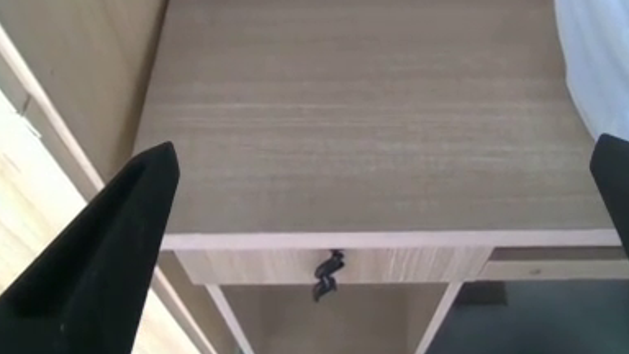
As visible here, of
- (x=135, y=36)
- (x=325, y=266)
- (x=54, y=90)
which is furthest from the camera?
(x=135, y=36)

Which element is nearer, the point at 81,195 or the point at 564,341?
the point at 81,195

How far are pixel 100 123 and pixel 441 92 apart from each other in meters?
0.302

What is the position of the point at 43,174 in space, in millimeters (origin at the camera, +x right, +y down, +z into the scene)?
(-203, -2, 410)

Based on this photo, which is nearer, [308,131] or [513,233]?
[513,233]

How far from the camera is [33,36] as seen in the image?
0.346 m

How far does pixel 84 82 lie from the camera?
0.417 m

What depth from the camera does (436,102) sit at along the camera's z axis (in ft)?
1.629

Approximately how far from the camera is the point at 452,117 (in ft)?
1.595

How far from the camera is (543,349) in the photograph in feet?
3.491

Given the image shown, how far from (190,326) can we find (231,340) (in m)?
0.236

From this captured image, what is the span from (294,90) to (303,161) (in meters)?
0.081

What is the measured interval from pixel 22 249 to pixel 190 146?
0.205m

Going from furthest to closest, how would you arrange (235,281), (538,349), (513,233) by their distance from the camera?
(538,349) → (235,281) → (513,233)

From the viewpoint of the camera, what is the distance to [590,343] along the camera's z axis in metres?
1.070

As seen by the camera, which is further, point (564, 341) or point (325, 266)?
point (564, 341)

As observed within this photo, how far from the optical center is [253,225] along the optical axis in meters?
0.431

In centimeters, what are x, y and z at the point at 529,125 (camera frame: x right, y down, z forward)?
(19.5, -4.6, 48.1)

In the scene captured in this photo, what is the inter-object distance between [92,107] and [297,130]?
0.553 feet

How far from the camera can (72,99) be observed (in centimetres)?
40.0

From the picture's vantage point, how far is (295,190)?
0.447 m

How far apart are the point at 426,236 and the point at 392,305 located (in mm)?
614

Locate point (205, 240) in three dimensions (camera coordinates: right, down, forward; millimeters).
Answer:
(-86, 51, 431)
